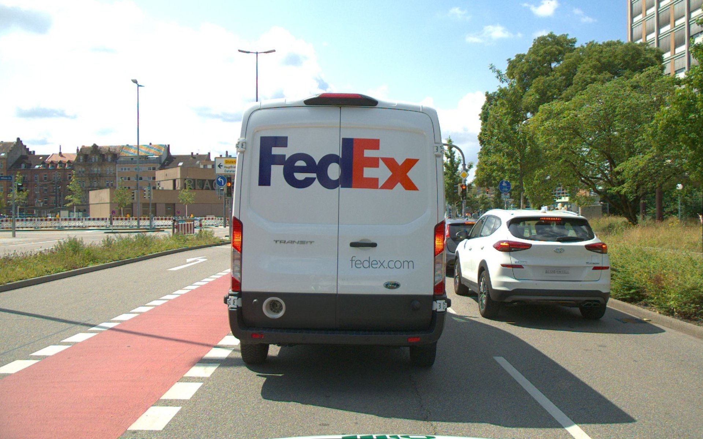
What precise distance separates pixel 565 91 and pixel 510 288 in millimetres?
55516

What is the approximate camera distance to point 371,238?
5.14 m

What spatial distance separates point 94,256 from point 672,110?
1734cm

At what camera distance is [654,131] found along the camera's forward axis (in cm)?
1774

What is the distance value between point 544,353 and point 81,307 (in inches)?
281

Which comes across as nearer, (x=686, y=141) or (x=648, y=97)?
(x=686, y=141)

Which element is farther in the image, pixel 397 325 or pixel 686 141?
pixel 686 141

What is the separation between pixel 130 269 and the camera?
1552 centimetres

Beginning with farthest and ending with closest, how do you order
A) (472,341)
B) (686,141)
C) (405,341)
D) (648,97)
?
(648,97) > (686,141) > (472,341) > (405,341)

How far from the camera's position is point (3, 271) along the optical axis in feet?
40.9

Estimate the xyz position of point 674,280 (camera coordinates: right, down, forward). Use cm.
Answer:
(483, 93, 899)

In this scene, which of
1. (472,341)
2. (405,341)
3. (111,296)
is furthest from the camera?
(111,296)

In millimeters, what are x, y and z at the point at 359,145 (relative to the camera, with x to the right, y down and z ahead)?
(20, -593, 5214)

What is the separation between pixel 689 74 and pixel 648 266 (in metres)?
11.5

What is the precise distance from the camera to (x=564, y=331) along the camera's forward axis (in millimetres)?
8094

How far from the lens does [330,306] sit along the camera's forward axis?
16.6 feet

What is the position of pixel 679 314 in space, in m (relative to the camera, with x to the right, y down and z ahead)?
(4.89, 1.43, 8.97)

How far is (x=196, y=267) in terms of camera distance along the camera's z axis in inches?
649

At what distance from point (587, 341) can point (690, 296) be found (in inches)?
95.3

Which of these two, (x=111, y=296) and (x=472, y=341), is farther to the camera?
(x=111, y=296)

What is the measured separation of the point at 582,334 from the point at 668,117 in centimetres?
1220

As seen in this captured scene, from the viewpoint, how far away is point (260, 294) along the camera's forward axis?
201 inches

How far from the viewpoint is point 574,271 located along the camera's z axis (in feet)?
27.9
